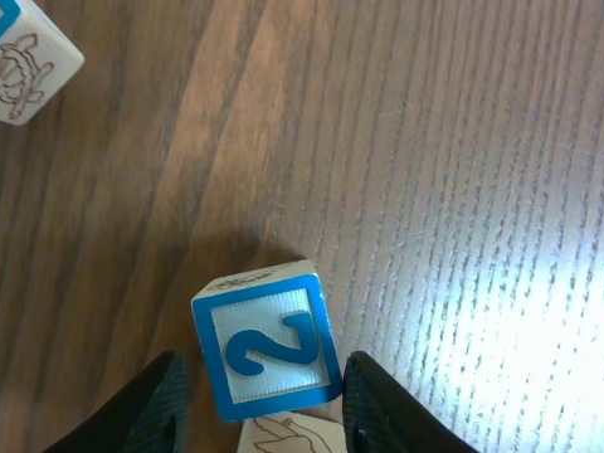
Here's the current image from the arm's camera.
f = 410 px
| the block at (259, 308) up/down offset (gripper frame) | Up by 1.6 cm. |
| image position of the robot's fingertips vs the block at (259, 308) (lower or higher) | Lower. |
